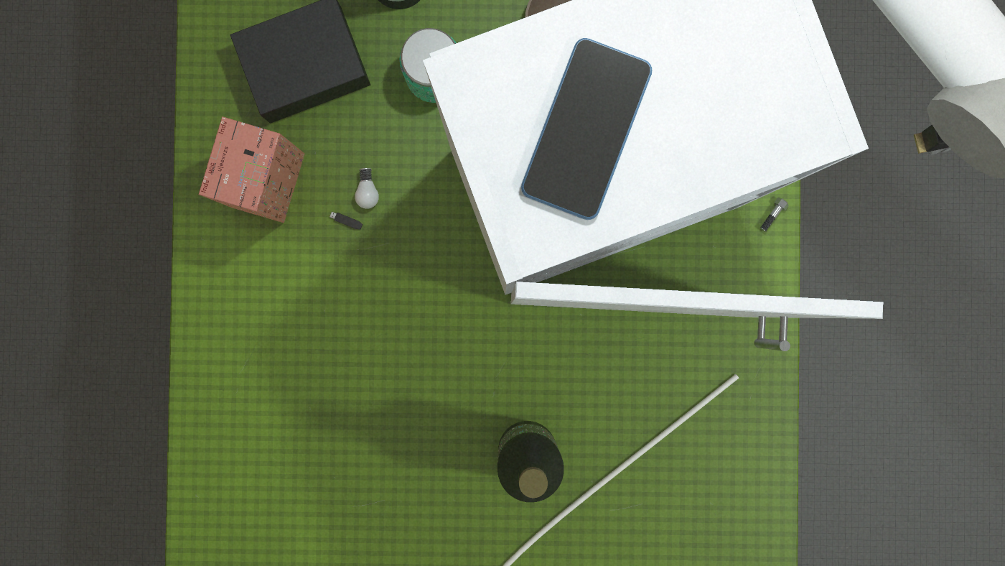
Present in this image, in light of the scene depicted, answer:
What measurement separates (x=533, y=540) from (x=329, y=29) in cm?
70.1

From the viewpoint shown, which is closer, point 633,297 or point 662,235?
point 633,297

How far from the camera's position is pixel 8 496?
2.209 m

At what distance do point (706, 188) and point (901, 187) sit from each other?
1.377 meters

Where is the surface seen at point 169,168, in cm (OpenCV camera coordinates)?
(-63.1, -21.7, 222.6)

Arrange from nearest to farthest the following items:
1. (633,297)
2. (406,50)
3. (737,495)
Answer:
1. (633,297)
2. (406,50)
3. (737,495)

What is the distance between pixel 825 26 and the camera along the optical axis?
2.233 meters

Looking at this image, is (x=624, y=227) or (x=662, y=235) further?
(x=662, y=235)

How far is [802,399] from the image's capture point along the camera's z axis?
221.4 centimetres

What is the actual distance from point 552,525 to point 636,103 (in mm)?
711

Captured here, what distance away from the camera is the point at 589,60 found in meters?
0.977

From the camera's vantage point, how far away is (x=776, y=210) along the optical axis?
1519mm

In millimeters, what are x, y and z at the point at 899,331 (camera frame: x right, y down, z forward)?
(751, 92, 2217)

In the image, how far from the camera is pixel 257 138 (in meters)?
1.362

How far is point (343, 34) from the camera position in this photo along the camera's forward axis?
147.3 cm

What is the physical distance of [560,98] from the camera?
3.204 feet

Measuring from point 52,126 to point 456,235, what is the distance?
1.082m
